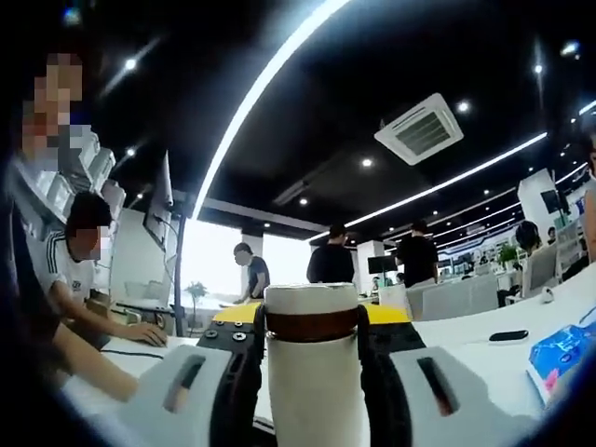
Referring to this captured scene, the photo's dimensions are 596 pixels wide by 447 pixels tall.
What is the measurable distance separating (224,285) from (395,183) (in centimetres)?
421.8

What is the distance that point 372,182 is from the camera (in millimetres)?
3475

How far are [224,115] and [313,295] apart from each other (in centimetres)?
254.4

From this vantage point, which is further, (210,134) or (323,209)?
(323,209)

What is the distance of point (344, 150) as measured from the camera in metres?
2.756

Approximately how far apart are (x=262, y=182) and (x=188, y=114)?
5.919 ft

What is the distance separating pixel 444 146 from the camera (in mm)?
2102

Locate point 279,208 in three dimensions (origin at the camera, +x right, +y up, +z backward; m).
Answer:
(-0.611, 0.206, -4.274)

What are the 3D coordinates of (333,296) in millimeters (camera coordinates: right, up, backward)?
(14, -44, -102)

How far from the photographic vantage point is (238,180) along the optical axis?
3316mm

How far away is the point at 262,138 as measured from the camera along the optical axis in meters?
2.493

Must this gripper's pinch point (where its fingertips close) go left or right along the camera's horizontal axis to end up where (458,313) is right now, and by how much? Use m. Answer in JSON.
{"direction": "right", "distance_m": 0.798}

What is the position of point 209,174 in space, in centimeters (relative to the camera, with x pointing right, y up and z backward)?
(-137.4, 59.8, -244.9)

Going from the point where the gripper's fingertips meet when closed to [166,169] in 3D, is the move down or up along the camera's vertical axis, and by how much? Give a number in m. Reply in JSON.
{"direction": "up", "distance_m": 0.277}

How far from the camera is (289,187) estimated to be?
3594 mm

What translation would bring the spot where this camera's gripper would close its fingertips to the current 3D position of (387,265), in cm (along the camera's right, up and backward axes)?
(156.9, -90.0, -345.4)

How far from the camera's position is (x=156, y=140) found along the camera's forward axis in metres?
2.134

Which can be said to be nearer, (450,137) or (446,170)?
(450,137)

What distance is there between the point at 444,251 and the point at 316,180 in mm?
5030

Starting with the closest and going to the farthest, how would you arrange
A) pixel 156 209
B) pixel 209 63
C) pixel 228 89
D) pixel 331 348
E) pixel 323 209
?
pixel 331 348
pixel 156 209
pixel 209 63
pixel 228 89
pixel 323 209

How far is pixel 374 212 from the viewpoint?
4.365m

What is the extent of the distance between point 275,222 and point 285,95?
331.0 cm

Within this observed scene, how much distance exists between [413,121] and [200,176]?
10.934ft

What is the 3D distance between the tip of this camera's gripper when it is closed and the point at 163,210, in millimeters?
953

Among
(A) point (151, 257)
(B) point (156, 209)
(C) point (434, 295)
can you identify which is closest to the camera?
(B) point (156, 209)

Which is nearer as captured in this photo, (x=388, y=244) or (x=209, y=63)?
(x=209, y=63)

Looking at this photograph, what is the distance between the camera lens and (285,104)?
79.64 inches
